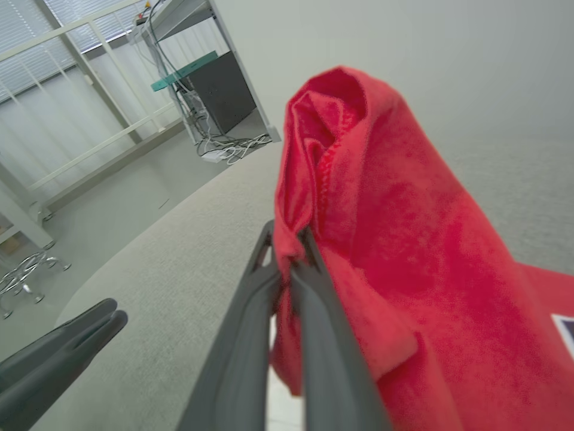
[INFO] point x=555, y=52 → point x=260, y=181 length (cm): 48.4
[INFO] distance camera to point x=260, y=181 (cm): 42.0
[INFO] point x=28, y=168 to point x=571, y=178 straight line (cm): 310.0
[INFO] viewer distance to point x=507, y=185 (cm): 24.6
